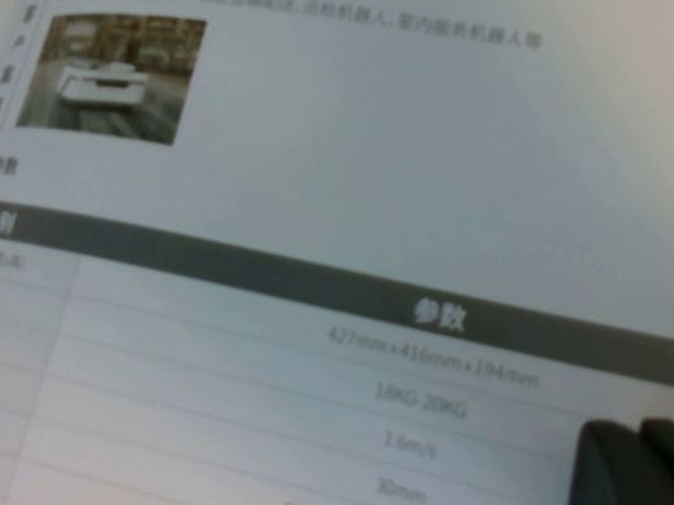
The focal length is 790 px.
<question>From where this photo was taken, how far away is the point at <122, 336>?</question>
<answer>15.7 cm</answer>
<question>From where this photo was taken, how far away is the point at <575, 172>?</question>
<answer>14.7 cm</answer>
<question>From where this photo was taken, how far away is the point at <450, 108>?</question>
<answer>15.6 cm</answer>
